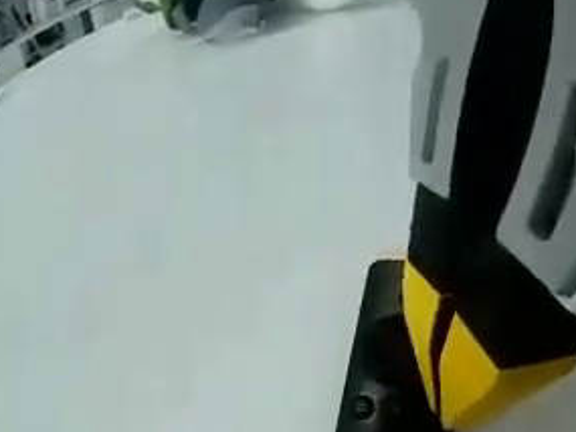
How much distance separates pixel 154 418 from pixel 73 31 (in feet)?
11.147

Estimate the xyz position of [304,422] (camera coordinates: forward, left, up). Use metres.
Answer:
(0.137, -0.004, -0.072)

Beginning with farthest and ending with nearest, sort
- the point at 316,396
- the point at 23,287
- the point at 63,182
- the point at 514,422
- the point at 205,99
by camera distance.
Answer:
the point at 205,99, the point at 63,182, the point at 23,287, the point at 316,396, the point at 514,422

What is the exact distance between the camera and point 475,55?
0.074 meters

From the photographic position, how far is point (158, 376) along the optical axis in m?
0.162

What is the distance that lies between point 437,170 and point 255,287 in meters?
0.117

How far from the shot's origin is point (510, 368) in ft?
0.226

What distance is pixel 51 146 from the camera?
382 millimetres

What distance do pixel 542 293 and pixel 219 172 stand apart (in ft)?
0.743

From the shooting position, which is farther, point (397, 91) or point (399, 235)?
point (397, 91)

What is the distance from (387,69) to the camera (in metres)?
0.372

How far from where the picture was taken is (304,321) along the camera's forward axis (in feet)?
0.560

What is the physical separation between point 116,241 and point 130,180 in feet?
0.208

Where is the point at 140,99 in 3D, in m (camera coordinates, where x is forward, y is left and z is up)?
(0.413, 0.154, 0.124)

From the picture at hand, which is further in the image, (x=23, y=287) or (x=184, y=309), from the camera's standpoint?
(x=23, y=287)

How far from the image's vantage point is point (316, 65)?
1.308 ft

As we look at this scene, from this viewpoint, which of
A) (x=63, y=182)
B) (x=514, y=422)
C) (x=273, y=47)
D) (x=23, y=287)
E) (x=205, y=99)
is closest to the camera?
(x=514, y=422)

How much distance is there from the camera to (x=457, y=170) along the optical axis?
0.281 feet

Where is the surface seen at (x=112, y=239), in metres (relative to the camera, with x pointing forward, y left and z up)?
(0.240, 0.105, -0.009)

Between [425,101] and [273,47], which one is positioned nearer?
[425,101]

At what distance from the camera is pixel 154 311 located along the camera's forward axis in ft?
0.623

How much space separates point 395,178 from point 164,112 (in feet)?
0.759

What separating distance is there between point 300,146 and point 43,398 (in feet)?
0.688
